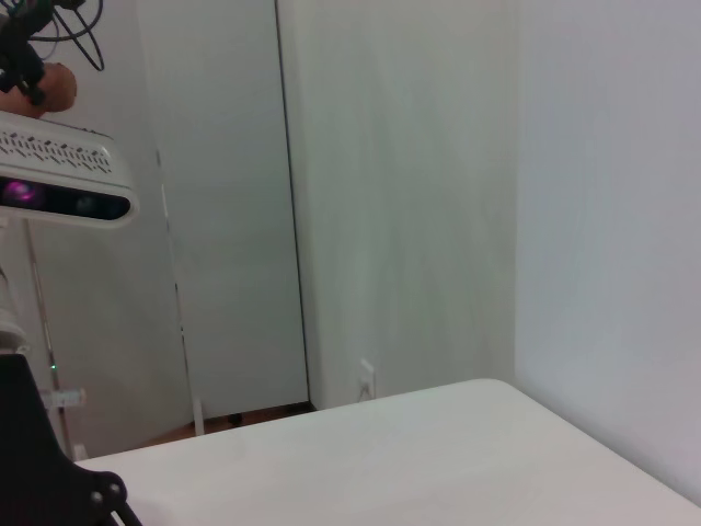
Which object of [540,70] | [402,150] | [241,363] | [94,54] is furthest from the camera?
[241,363]

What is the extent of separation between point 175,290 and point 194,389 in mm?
339

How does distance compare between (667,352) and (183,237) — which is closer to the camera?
(667,352)

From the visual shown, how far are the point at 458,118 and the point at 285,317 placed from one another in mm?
1235

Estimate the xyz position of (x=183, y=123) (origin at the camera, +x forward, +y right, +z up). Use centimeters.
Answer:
(199.5, -52.2, 42.2)

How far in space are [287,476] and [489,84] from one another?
26.85 inches

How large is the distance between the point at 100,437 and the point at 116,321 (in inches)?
14.99

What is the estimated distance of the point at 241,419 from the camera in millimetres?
2265

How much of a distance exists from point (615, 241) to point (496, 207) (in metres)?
0.446

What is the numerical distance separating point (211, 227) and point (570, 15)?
1608 mm

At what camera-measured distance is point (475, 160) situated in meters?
1.091

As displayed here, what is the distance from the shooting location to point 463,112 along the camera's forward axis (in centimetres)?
111.0

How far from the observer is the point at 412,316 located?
4.586 ft

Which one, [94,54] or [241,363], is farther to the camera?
[241,363]

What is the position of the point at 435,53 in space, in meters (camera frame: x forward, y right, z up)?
(1.175, 0.137, 0.372)

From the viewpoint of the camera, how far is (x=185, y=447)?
0.694 meters

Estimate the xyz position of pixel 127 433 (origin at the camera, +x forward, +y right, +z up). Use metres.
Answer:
(2.146, -0.739, -0.543)

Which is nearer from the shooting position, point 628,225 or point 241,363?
point 628,225

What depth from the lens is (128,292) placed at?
2063mm

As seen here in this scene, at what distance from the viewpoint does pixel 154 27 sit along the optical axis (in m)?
1.916

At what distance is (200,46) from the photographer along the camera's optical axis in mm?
1957

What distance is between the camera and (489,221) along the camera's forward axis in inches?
42.41

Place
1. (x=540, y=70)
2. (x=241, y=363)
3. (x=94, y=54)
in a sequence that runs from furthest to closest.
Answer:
(x=241, y=363)
(x=94, y=54)
(x=540, y=70)
